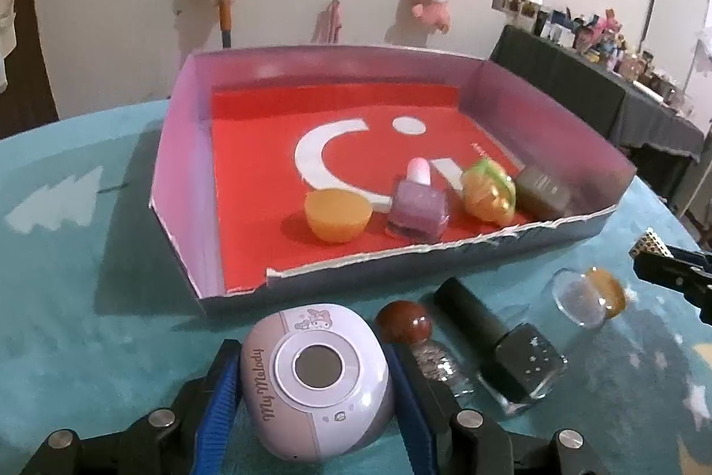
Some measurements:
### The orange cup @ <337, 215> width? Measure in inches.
The orange cup @ <337, 215>: about 1.4 inches.

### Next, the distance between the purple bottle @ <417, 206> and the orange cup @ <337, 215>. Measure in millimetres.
My estimate is 48 millimetres.

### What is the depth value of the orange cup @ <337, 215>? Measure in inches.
Depth: 7.3 inches.

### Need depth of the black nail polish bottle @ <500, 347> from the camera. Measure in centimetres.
I'd say 13.7 centimetres.

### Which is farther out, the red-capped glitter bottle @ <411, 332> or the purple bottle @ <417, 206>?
The purple bottle.

